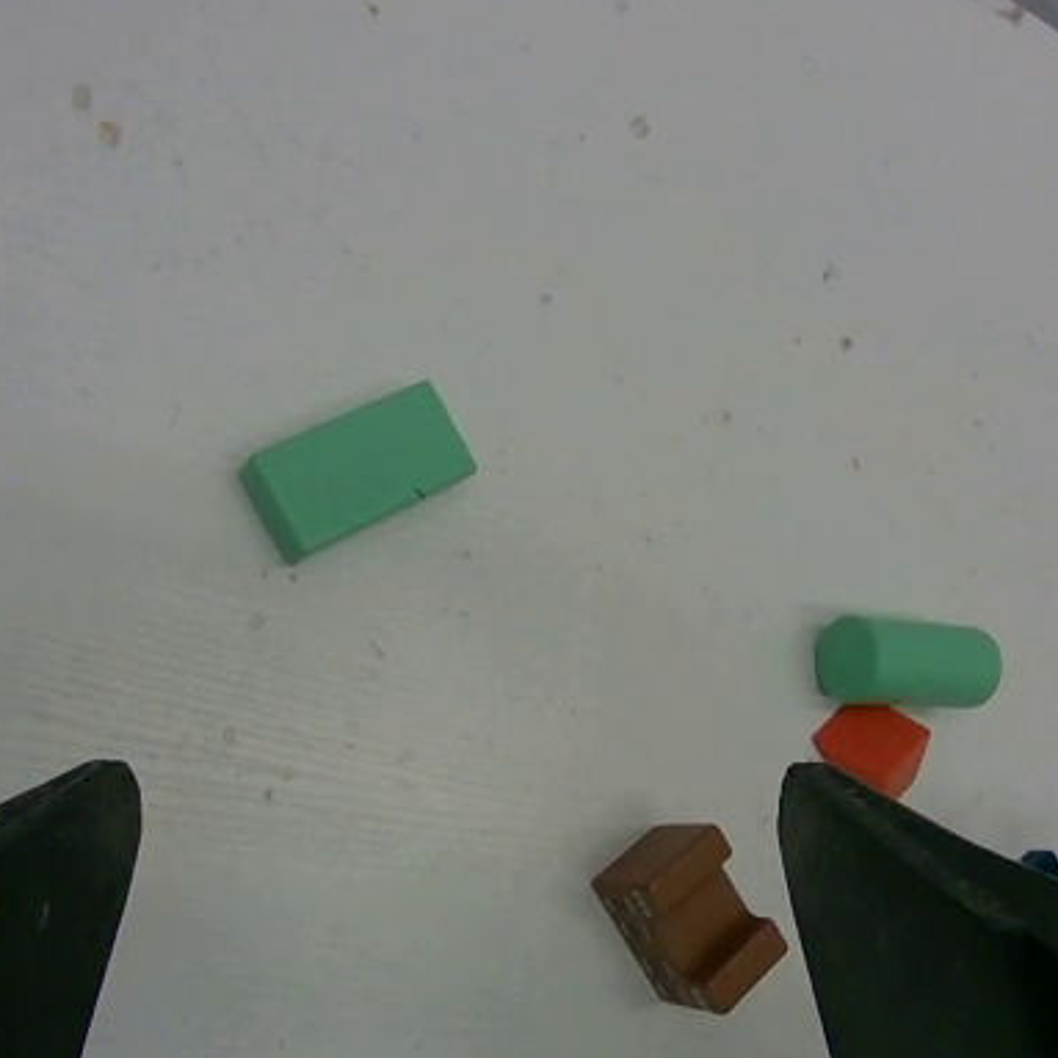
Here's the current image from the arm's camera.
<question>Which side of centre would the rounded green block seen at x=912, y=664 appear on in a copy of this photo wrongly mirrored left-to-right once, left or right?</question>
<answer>left</answer>
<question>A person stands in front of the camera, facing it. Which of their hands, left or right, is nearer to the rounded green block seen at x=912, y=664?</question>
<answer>left</answer>
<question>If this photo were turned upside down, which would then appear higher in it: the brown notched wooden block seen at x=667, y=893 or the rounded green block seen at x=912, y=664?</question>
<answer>the brown notched wooden block</answer>
